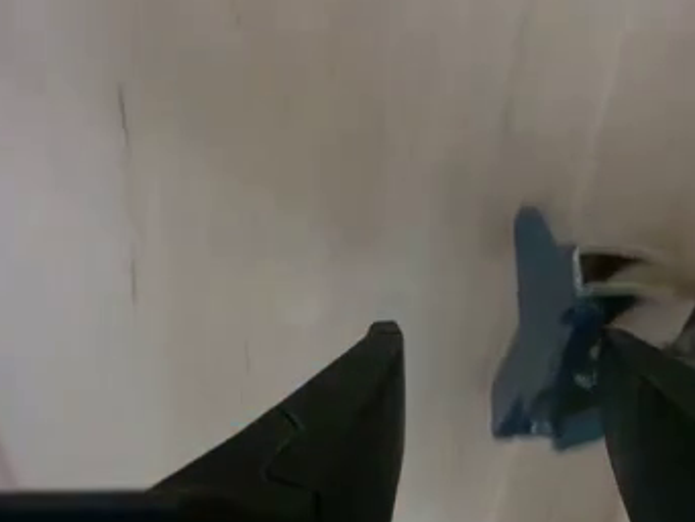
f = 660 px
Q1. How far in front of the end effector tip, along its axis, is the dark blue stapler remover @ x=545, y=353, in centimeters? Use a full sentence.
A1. The fingertips would draw level with the dark blue stapler remover @ x=545, y=353 after a forward move of 1.2 cm.

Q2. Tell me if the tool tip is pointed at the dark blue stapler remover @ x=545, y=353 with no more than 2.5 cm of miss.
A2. Yes.

